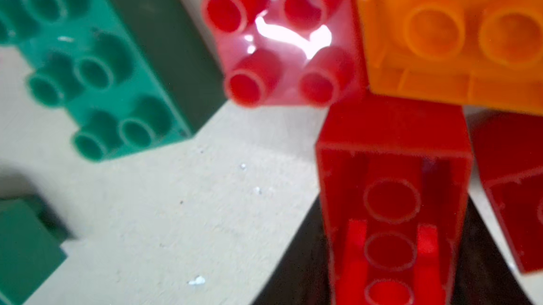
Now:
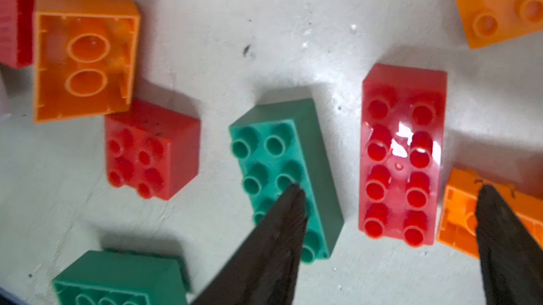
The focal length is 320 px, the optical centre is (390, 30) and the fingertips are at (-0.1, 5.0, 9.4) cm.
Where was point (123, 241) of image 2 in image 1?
out of view
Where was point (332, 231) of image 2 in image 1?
[201, 98]
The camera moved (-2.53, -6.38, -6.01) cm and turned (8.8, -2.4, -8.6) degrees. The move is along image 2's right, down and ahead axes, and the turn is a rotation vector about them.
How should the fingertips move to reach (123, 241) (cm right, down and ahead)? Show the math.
In image 1: out of view, so can't triangulate
Depth by eye ~ 19.3 cm
Right of the camera ~ -16.2 cm
Down from the camera ~ 12.0 cm
From the fingertips = (right, down, depth) - fingertips = (-16.2, 12.0, 19.3) - (-0.1, 5.0, 9.4) = (-16.1, 7.0, 9.9) cm
Would the fingertips close on that exact spot? no
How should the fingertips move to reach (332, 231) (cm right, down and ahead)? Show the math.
In image 1: (201, 98)
Lens distortion: small
Corrected for the turn = (201, 98) rotated by (-8.8, 2.4, 8.6) degrees = (200, 120)
Parallax in x = 200 - 332 = -132 px
Pixels from centre = 200 - 390 = -190 px
Depth = (focal length * move right - pixels from centre * move ahead) / parallax = (320 * (-2.53) - (-190) * (-6.01)) / (-132) = (-809.6 - 1141.9) / (-132) = -1951.5 / (-132) = 14.8 cm
Right of the camera ~ -2.7 cm
Down from the camera ~ 8.7 cm
From the fingertips = (right, down, depth) - fingertips = (-2.7, 8.7, 14.8) - (-0.1, 5.0, 9.4) = (-2.6, 3.7, 5.4) cm
Would the fingertips close on that exact spot? no
